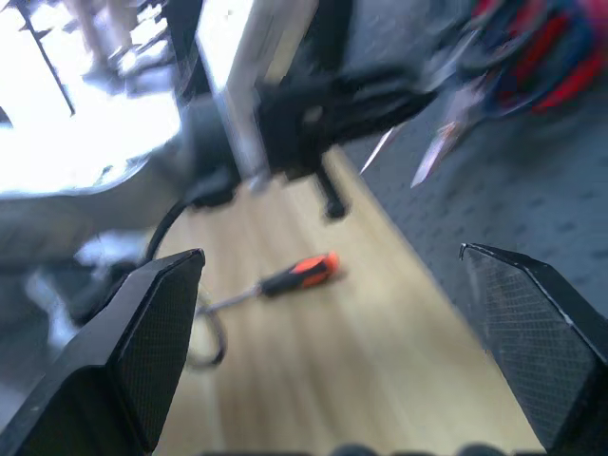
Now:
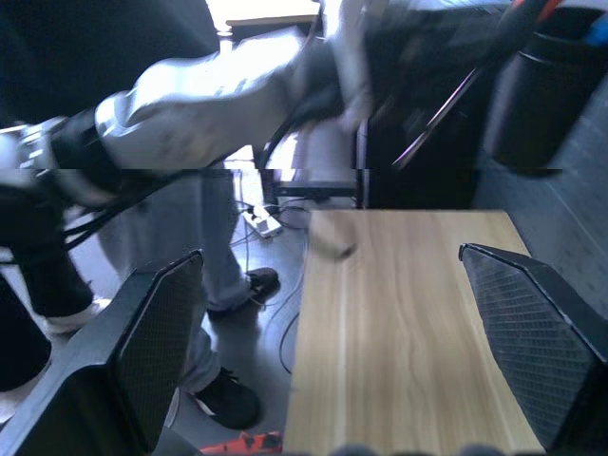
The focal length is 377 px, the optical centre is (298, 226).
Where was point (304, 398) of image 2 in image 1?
hidden
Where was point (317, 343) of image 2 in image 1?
hidden
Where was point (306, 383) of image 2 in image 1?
hidden
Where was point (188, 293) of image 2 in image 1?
on the gripper
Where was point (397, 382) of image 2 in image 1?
[247, 310]
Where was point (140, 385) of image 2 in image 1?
on the gripper
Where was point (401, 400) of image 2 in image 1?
[253, 325]
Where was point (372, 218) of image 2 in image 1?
hidden
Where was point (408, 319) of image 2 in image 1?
[249, 253]
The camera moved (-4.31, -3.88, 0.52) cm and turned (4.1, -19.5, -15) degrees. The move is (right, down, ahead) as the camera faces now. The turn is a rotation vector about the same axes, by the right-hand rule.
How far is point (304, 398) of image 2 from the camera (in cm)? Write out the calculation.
Same point in image 1: hidden, so can't triangulate
Estimated depth ≈ 34.6 cm
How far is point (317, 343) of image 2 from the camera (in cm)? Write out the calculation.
Same point in image 1: hidden, so can't triangulate
Estimated depth ≈ 39.8 cm
